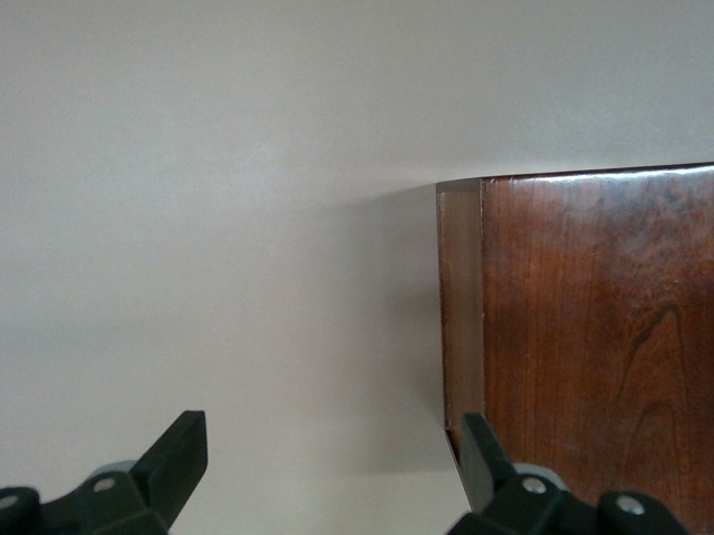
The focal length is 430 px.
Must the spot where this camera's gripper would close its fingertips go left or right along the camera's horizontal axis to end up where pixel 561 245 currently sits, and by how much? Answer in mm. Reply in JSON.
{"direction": "right", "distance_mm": 175}

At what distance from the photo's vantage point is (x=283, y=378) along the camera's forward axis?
1.958 feet

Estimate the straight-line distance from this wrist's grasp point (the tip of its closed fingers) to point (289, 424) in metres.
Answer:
0.478

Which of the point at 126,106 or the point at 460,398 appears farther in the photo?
the point at 126,106

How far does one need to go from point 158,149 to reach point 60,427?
41.9cm

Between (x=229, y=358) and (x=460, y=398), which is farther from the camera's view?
(x=229, y=358)

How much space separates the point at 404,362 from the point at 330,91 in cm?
36.5

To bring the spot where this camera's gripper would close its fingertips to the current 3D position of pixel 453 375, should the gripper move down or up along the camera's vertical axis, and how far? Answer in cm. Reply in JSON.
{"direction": "down", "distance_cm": 6.1}

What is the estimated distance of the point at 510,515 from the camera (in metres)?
0.094

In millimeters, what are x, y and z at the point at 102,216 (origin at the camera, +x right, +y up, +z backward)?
(-337, 72, -559)

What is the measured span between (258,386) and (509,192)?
16.80 inches

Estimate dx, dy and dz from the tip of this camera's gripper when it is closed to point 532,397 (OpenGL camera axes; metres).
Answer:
(0.160, -0.047, -0.211)

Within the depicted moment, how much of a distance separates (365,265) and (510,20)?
1.138 ft

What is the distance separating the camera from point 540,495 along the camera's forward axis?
0.101 metres

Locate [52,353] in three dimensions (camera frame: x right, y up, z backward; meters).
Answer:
(-0.425, -0.113, -0.592)

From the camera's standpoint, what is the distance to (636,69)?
0.527 meters

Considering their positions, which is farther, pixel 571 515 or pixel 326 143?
pixel 326 143

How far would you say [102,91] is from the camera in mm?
533

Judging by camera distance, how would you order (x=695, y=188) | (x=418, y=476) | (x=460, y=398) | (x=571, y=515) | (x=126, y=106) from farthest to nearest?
1. (x=418, y=476)
2. (x=126, y=106)
3. (x=460, y=398)
4. (x=695, y=188)
5. (x=571, y=515)

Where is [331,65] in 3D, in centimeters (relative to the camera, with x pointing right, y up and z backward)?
(-3.5, 25.4, -52.6)

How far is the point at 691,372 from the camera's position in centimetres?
37.0

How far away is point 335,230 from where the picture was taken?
561 millimetres

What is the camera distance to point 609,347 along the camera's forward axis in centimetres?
36.6

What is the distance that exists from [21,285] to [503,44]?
698 millimetres

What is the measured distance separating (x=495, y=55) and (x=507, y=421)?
424 millimetres

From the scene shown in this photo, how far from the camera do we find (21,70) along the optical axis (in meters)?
0.529

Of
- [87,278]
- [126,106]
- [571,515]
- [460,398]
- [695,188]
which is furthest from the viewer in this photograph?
[87,278]
